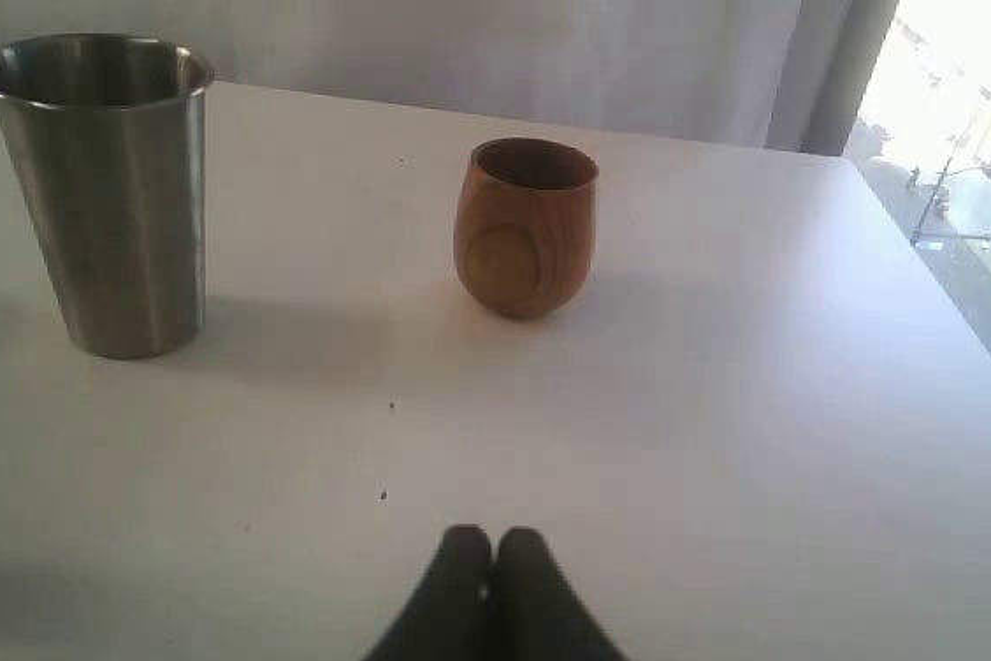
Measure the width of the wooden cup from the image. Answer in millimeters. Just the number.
71

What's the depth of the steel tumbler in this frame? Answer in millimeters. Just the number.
336

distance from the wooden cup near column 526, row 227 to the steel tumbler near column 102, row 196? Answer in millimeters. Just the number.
185

